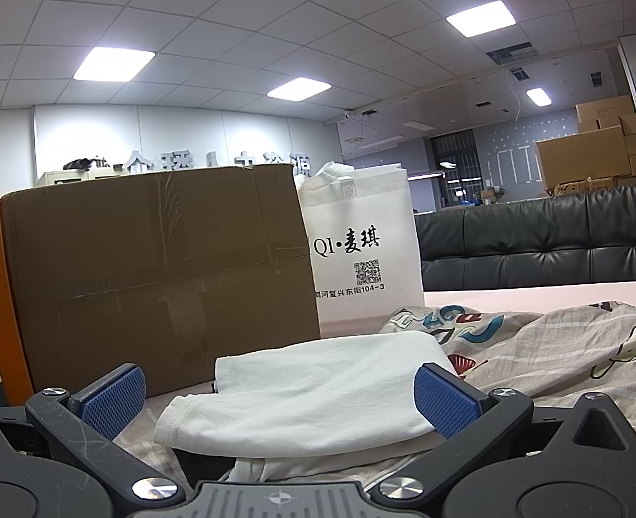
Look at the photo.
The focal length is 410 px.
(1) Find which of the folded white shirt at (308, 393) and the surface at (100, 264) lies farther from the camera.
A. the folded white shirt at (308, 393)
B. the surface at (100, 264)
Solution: B.
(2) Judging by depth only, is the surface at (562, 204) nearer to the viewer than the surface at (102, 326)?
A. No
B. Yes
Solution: A.
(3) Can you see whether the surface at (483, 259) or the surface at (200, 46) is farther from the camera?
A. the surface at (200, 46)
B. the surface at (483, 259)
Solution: A.
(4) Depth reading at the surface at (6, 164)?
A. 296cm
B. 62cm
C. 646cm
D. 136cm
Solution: A.
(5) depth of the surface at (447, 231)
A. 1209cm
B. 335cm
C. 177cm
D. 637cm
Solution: C.
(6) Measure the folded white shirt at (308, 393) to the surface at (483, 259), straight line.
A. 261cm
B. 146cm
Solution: B.
